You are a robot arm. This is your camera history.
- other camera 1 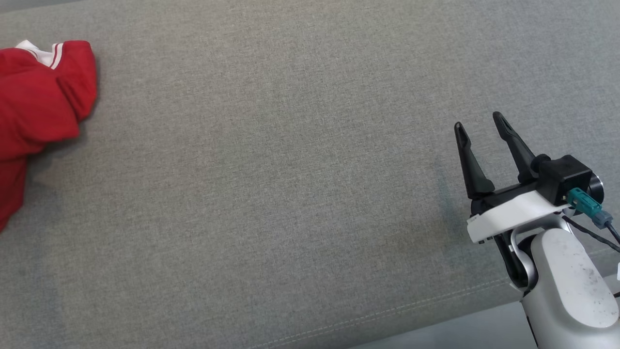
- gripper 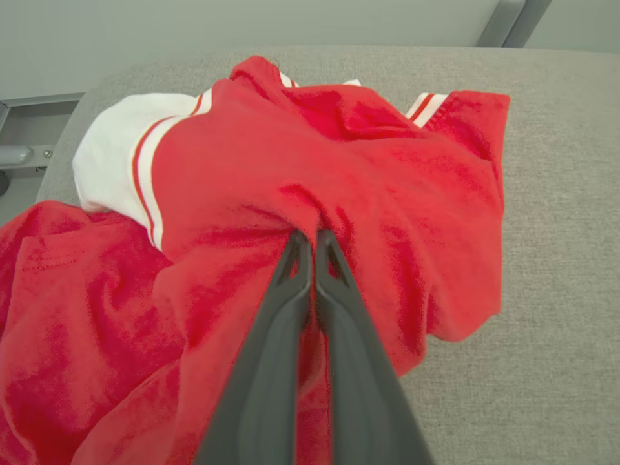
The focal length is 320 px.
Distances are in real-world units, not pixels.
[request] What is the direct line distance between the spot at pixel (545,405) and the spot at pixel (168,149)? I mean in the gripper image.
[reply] 21.5 centimeters
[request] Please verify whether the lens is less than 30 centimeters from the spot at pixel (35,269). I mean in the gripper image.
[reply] yes
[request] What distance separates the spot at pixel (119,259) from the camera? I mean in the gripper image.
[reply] 16.0 centimeters
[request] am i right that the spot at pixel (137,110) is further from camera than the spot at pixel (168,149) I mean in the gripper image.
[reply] yes
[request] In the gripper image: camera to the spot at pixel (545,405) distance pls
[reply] 15.3 centimeters
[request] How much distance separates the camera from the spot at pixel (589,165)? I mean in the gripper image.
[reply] 18.9 centimeters
